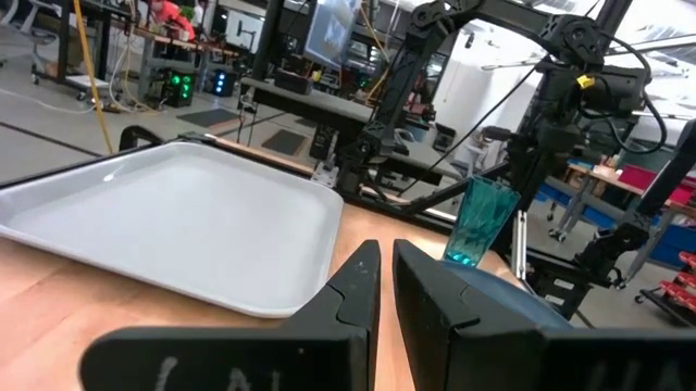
Between the spot at pixel (253, 228) and the spot at pixel (239, 187), the nearer to the camera turns out to be the spot at pixel (253, 228).
Between the spot at pixel (150, 91) and the spot at pixel (415, 361), the nearer to the camera turns out to be the spot at pixel (415, 361).
Between the spot at pixel (141, 50) and the spot at pixel (587, 101), the nearer to the camera turns out to be the spot at pixel (587, 101).
The vector from the spot at pixel (150, 91) to the spot at pixel (587, 101) has a length of 520.5 cm.
